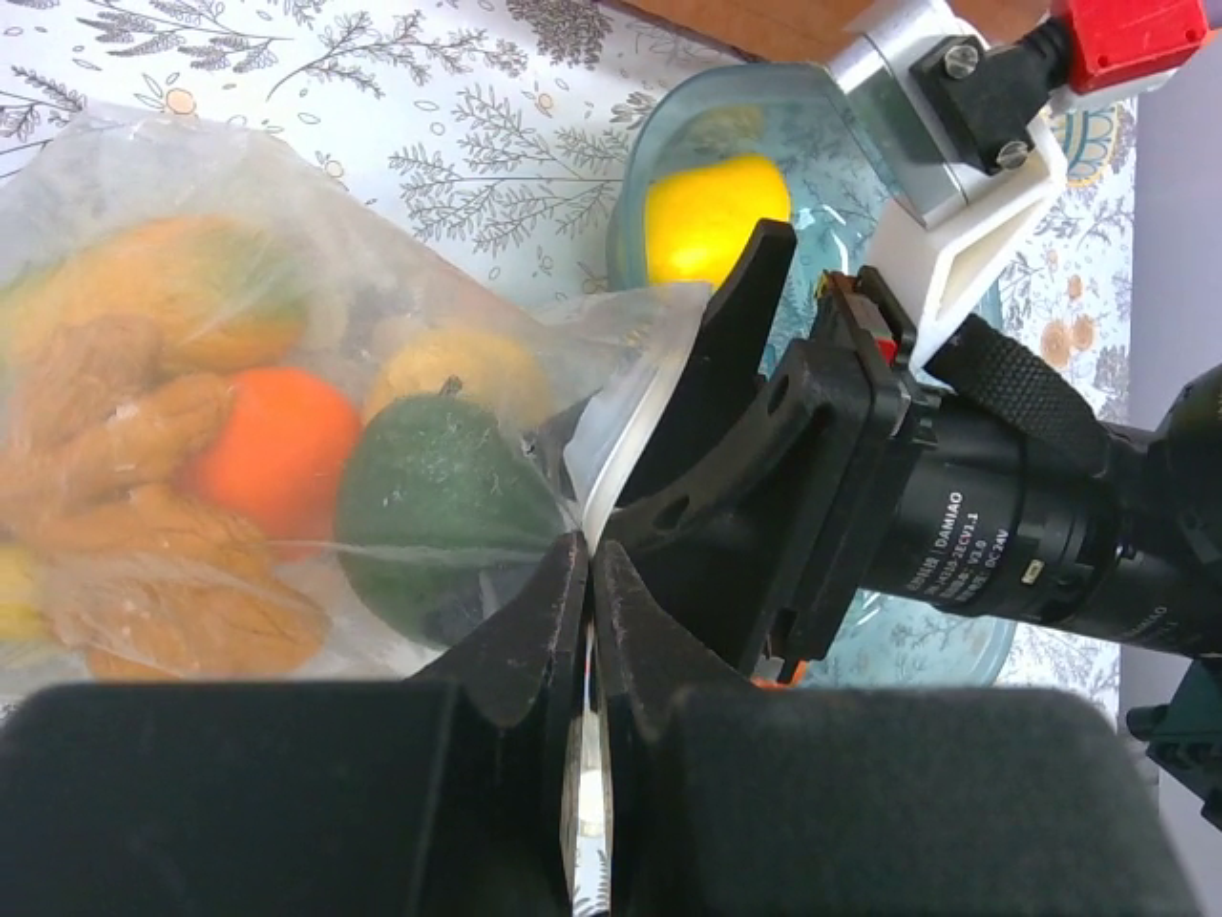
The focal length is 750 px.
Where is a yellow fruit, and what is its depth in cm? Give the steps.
Pixel: (482, 367)
Edges: (380, 372), (548, 381)
Size in pixels = sqrt((548 - 380)^2 + (381 - 372)^2) = 168 px
Actual size: about 6.0 cm
Depth = focal length * actual size / size in pixels = 750 * 6.0 / 168 = 26.8 cm
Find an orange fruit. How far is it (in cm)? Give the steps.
Pixel: (273, 467)
Edges: (248, 519), (322, 381)
Size in pixels = sqrt((322 - 248)^2 + (519 - 381)^2) = 157 px
Actual size: about 5.4 cm
Depth = focal length * actual size / size in pixels = 750 * 5.4 / 157 = 25.8 cm
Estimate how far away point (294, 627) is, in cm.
24.2
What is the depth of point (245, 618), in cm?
23.5
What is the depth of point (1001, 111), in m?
0.142
